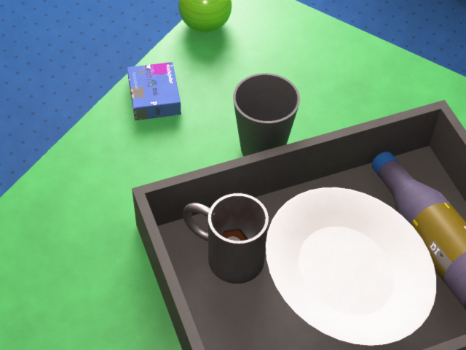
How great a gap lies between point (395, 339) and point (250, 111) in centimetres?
35.5

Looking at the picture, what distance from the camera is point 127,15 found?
2.182 metres

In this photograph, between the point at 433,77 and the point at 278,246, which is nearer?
the point at 278,246

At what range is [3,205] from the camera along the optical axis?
3.447 feet

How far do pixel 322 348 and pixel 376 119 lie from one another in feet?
0.937

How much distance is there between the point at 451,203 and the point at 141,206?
38.2 centimetres

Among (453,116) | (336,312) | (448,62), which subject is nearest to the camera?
(336,312)

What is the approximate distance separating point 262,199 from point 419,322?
25.6cm

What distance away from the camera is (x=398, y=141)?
108.1 cm

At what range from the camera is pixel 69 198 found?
1.058 m

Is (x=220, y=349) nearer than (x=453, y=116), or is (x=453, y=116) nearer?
(x=220, y=349)

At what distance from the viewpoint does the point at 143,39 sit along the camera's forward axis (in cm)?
213.2

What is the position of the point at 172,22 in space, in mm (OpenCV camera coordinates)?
(-150, -380, 2170)

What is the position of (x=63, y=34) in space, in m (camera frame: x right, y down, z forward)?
(-0.417, -0.345, 2.137)

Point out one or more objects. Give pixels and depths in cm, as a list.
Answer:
- bottle (429, 222): 96.7 cm
- mug (228, 252): 93.8 cm

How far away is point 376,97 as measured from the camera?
1.169m

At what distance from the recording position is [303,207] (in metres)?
0.956

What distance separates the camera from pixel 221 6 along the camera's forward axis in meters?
1.193
